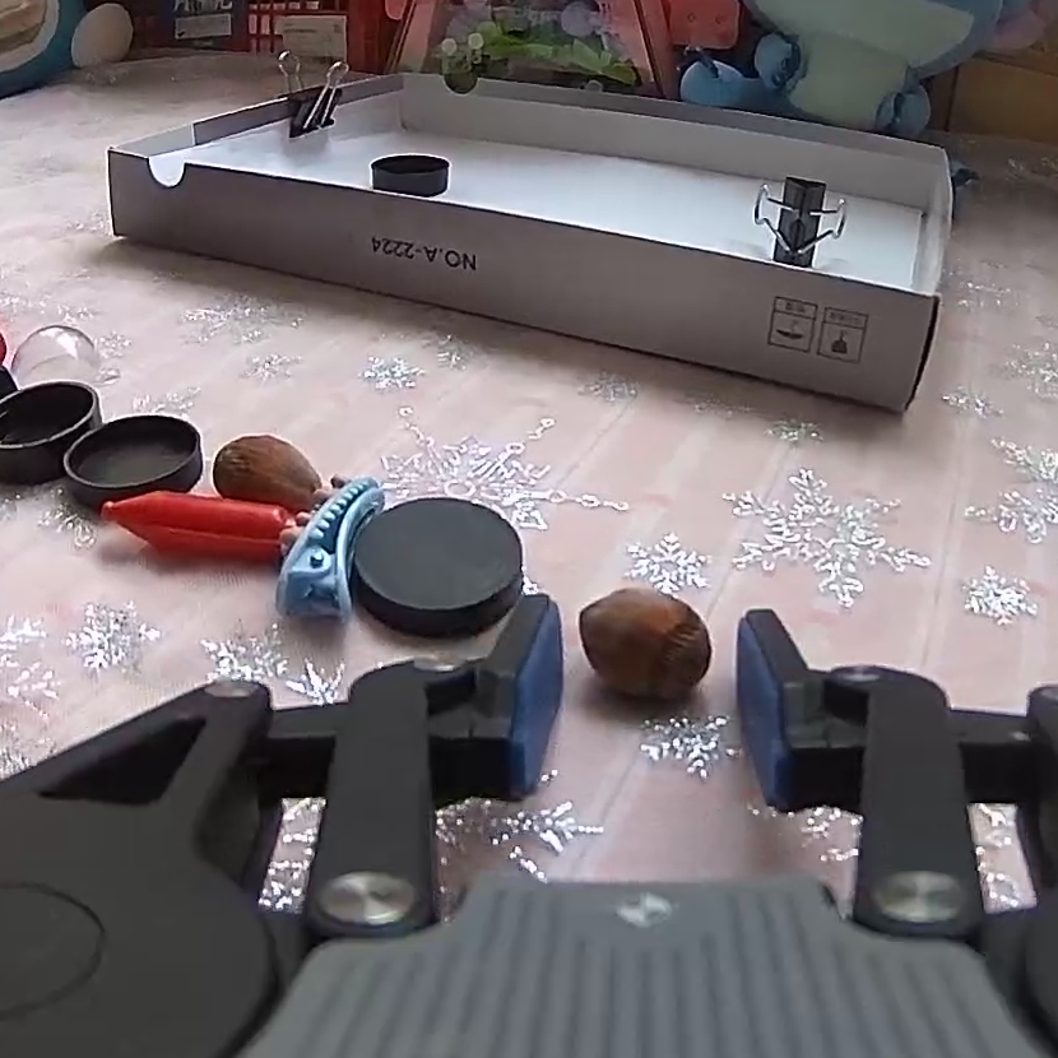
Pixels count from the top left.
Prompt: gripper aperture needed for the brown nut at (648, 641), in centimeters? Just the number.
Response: 2.2

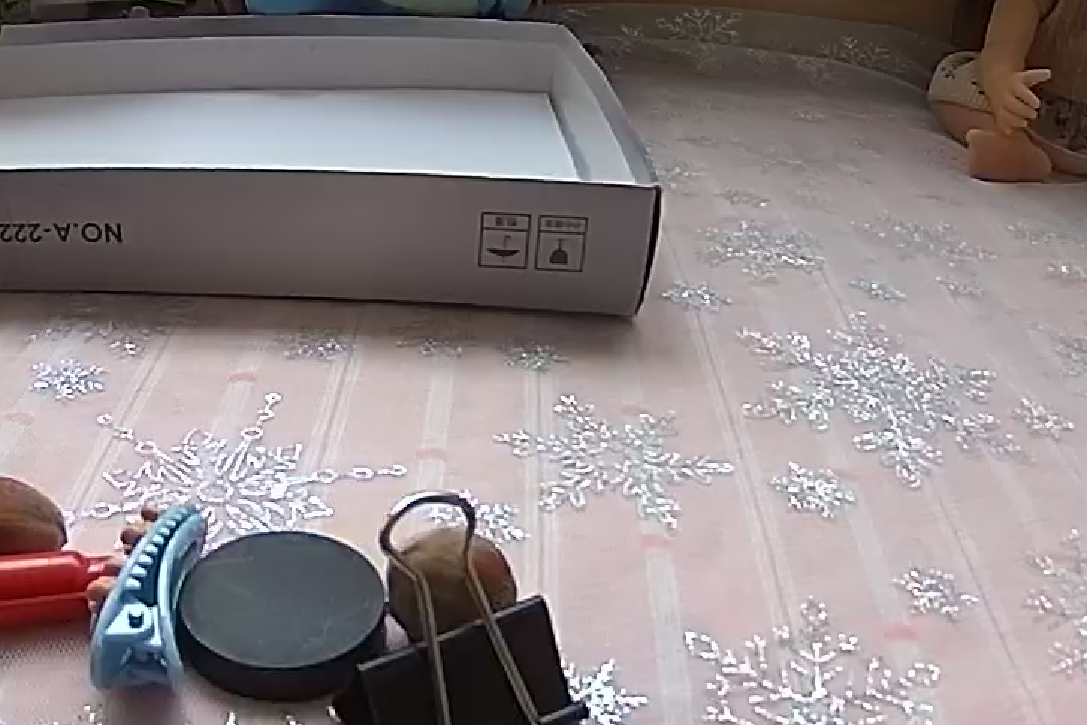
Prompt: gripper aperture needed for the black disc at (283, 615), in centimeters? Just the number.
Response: 3.2

